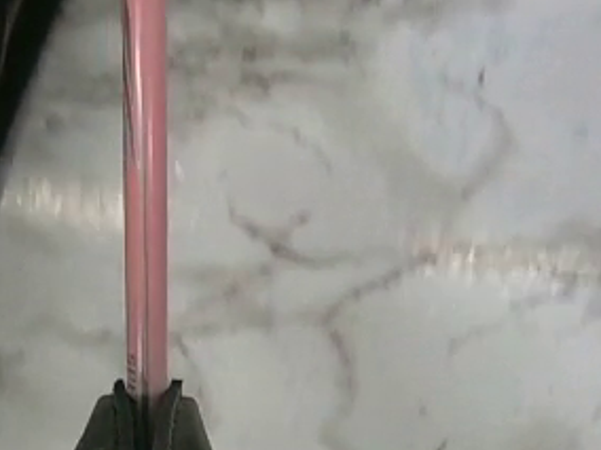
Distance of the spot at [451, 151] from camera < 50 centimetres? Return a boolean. true
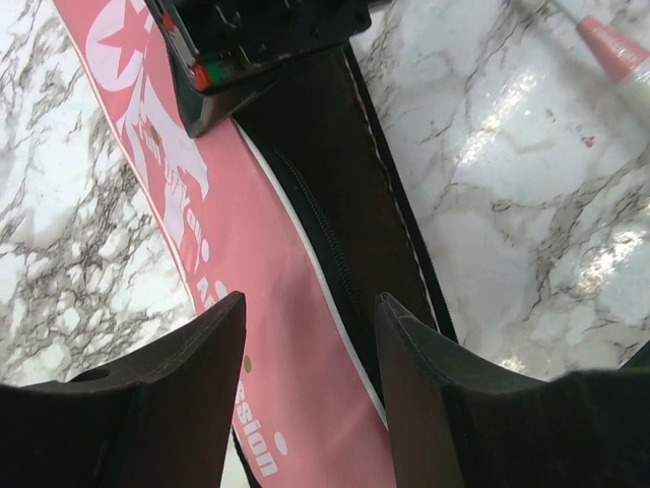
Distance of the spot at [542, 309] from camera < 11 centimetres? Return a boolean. false
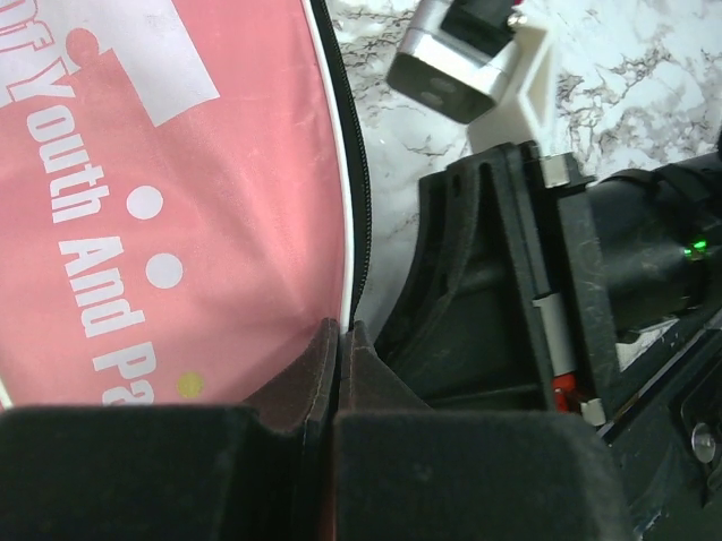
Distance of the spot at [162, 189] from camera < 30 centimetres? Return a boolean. true
